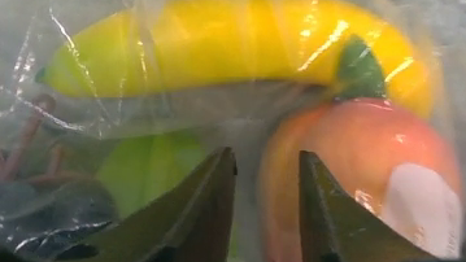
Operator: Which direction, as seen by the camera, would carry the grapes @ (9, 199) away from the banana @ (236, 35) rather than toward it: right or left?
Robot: left
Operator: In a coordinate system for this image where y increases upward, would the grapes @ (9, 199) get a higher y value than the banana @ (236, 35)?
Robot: no
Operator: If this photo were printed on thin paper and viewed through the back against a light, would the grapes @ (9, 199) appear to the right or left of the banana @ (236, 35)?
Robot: right
